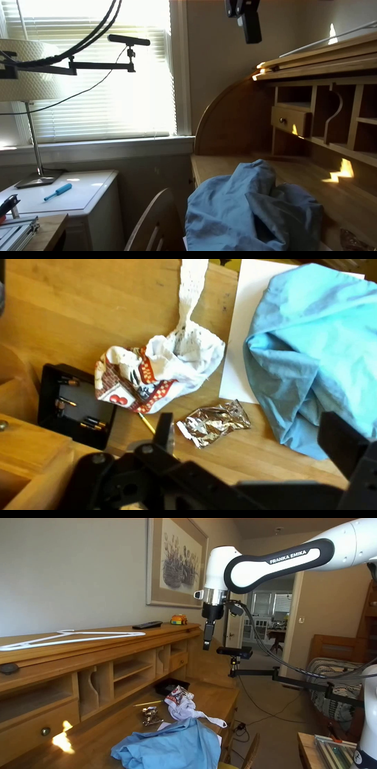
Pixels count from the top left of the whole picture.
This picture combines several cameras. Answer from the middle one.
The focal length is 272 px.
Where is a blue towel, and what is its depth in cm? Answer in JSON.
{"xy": [351, 346], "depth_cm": 45.0}
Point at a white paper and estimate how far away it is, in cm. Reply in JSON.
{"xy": [250, 298], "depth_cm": 49.8}
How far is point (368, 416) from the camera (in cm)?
46.1
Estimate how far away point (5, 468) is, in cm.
41.8
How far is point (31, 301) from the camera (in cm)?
56.8
